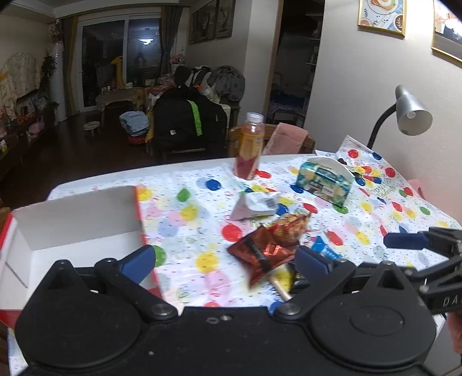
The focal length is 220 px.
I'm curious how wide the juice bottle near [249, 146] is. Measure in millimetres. 65 millimetres
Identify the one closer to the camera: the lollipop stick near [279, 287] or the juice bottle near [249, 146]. the lollipop stick
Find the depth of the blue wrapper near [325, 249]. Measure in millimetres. 351 millimetres
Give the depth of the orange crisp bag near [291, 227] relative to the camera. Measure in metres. 0.350 metres
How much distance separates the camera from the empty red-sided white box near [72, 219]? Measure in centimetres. 32.5 centimetres
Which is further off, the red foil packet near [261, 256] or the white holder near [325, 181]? the white holder
